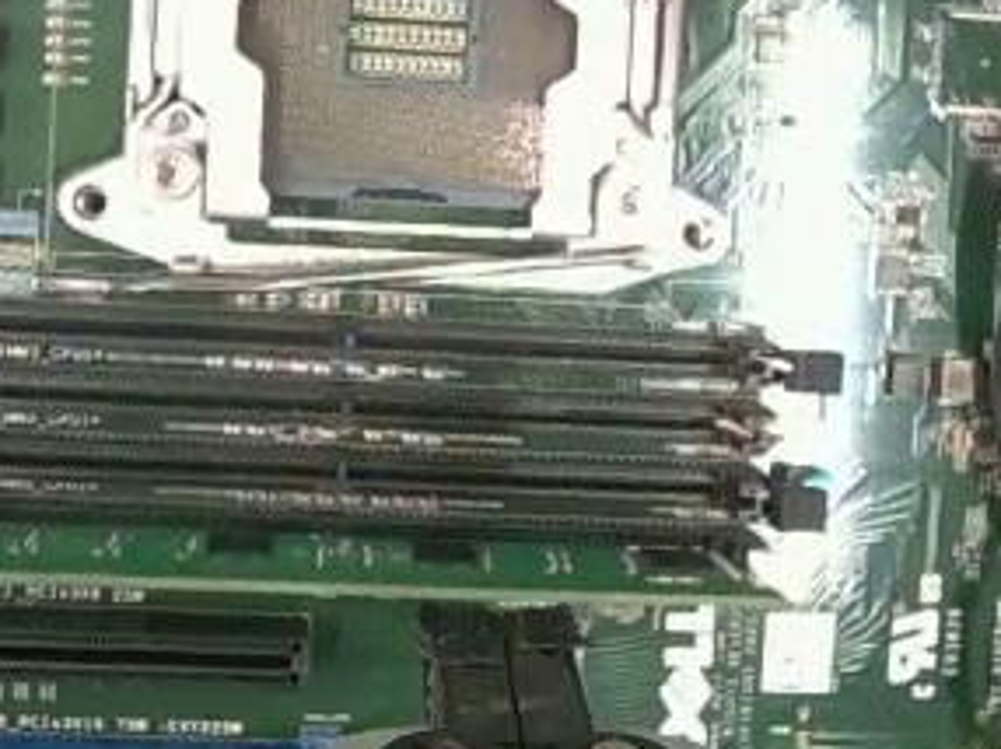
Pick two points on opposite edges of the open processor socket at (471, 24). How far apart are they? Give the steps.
Physical size ≈ 8.3 cm
Edge pixels: (133, 8), (675, 35)
Apparent size = √((675 - 133)² + (35 - 8)²) = 543 px
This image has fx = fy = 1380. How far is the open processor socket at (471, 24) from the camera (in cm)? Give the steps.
Distance = focal length × physical size / apparent size = 1380 × 8.3 / 543 = 21.1 cm
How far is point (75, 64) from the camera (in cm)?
21.0
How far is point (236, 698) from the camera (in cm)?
21.6
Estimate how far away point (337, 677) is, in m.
0.22
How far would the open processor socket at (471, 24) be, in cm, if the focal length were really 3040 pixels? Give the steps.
Distance = focal length × physical size / apparent size = 3040 × 8.3 / 543 = 46.5 cm
